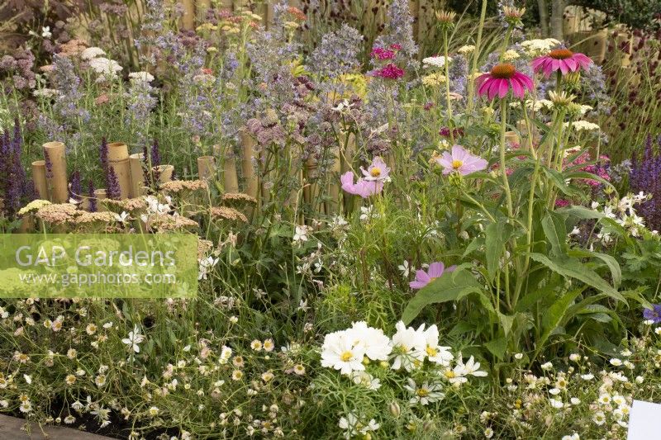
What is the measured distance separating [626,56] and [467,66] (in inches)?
128

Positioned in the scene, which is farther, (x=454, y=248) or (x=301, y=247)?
(x=301, y=247)

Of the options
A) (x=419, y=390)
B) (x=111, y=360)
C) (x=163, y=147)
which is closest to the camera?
(x=419, y=390)

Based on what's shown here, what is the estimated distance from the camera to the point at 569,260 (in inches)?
93.3

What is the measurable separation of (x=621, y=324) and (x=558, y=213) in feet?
1.92

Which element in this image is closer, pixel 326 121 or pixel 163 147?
pixel 326 121

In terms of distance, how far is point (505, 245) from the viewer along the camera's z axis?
8.20ft

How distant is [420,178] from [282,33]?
1.87 meters

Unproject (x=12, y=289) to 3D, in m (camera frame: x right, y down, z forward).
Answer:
(-1.12, 0.25, 2.96)

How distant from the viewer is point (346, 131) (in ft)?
11.4

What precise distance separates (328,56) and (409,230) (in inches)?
50.1

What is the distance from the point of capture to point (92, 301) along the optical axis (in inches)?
114

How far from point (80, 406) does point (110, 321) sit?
32 cm

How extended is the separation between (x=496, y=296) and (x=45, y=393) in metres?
1.48

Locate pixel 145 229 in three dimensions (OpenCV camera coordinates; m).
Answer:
(-0.72, 0.04, 3.25)

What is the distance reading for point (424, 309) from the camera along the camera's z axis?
278 centimetres

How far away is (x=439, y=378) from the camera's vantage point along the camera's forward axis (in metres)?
2.35

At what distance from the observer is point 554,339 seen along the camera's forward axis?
8.79 feet

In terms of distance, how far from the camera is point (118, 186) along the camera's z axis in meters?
3.32

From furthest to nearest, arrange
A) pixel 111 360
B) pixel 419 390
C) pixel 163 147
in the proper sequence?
pixel 163 147 → pixel 111 360 → pixel 419 390

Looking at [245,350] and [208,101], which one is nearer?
[245,350]

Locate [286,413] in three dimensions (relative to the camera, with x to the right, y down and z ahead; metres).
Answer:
(-0.13, 0.57, 2.46)

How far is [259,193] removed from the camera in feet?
10.8
